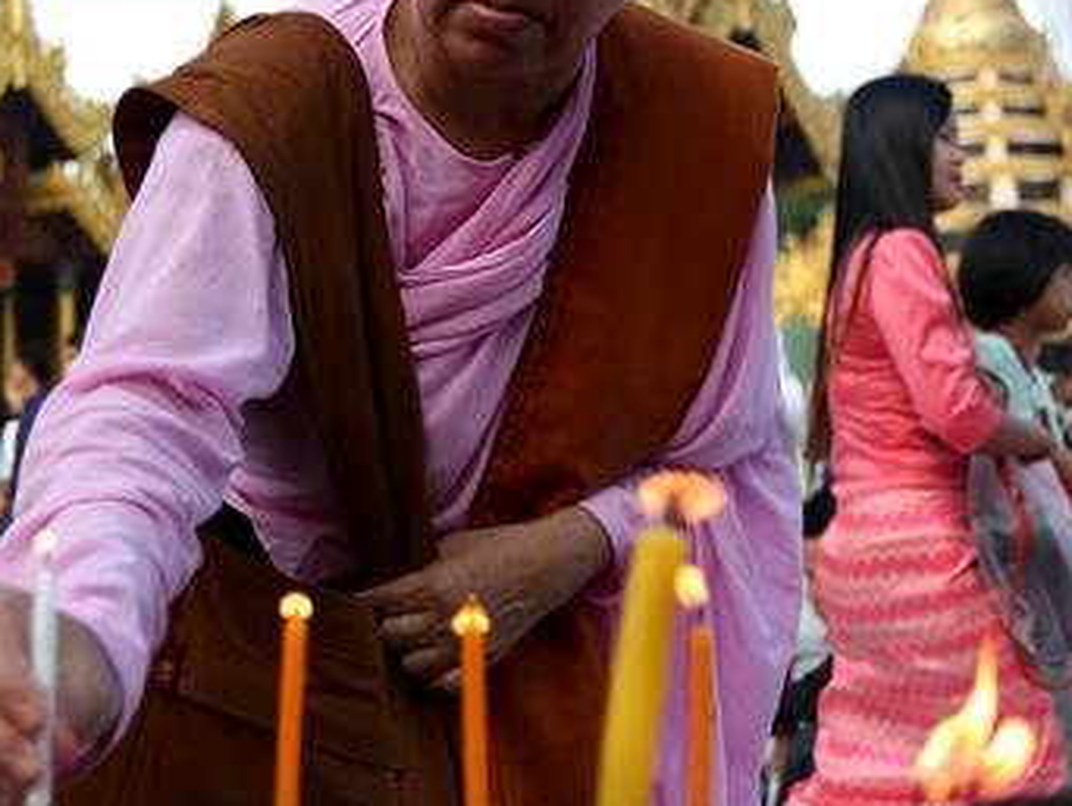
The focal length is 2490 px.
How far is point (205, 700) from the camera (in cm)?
142.7
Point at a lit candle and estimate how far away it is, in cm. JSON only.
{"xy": [641, 685], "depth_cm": 84.1}
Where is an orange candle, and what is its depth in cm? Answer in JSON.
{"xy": [700, 697], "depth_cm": 104.3}
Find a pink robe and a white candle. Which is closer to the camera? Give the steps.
Pink robe: at (468, 337), depth ≈ 151.0 cm
White candle: at (45, 672), depth ≈ 100.1 cm
Depths: 100.1 < 151.0
Closer to the camera: white candle
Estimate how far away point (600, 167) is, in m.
1.567
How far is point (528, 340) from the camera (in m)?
1.532
